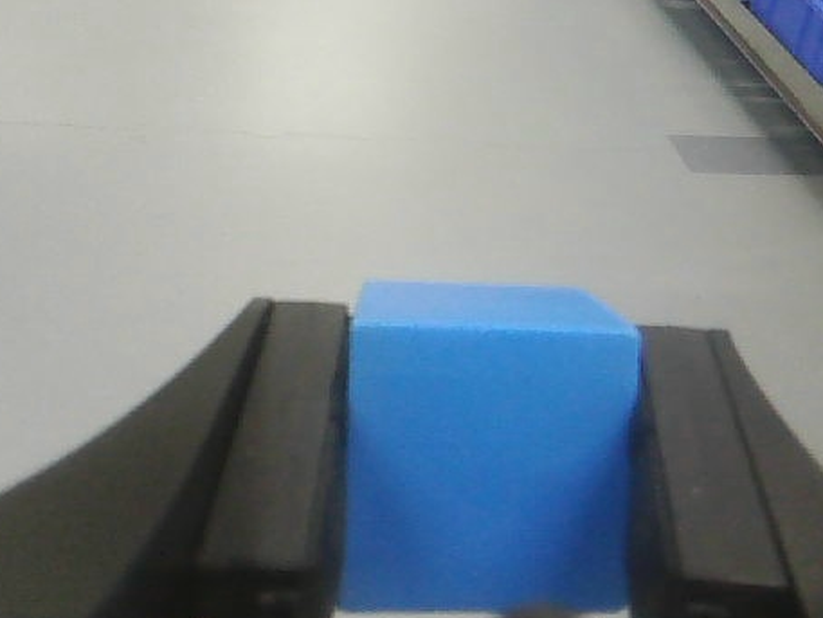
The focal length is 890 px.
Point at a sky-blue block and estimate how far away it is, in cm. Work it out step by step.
Pixel: (494, 397)
Edges: (485, 609), (497, 287)
Apparent span = sqrt((497 - 485)**2 + (609 - 287)**2) = 322 px
True span ~ 4.2 cm
Depth = focal length * true span / apparent span = 890 * 4.2 / 322 = 11.6 cm
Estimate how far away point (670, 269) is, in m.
1.61
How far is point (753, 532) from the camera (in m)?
0.08
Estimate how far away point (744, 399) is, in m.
0.10
